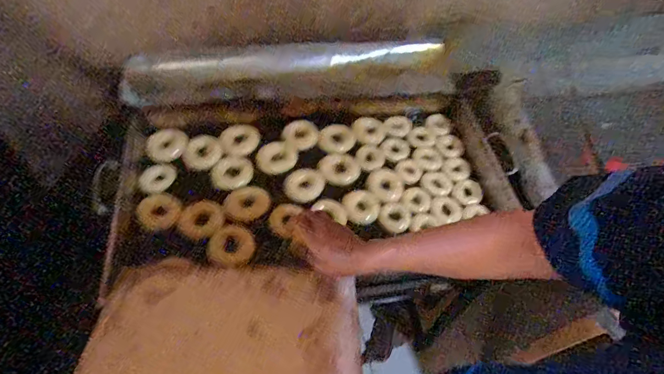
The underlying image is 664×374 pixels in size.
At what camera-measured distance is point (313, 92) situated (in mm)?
1098

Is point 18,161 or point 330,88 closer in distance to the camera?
point 18,161

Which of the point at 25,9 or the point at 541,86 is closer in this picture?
the point at 25,9

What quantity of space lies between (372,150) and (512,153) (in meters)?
0.342

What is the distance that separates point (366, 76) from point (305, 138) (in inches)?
9.94

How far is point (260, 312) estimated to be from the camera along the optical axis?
2.171ft

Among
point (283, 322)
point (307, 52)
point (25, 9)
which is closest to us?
point (283, 322)

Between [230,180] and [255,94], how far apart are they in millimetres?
242

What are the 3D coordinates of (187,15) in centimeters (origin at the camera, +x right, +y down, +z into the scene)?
(-34.1, -40.4, 91.3)

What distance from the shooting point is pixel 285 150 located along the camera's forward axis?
3.316 ft

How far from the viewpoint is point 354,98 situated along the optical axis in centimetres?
110.8

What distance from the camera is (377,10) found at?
982 mm

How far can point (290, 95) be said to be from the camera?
3.579ft

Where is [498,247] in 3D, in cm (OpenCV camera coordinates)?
(21.9, 7.9, 50.7)

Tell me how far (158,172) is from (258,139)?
0.854 feet

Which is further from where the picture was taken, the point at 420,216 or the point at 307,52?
the point at 307,52

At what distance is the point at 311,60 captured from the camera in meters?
1.048

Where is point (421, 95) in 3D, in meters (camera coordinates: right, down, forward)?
(0.257, -0.263, 1.114)

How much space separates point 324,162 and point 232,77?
320 mm

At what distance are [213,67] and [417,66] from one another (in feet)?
1.894

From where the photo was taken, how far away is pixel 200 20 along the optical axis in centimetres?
92.1

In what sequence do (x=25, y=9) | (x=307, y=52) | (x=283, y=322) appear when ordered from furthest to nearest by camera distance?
(x=307, y=52) → (x=25, y=9) → (x=283, y=322)

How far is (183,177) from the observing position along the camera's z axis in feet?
3.028
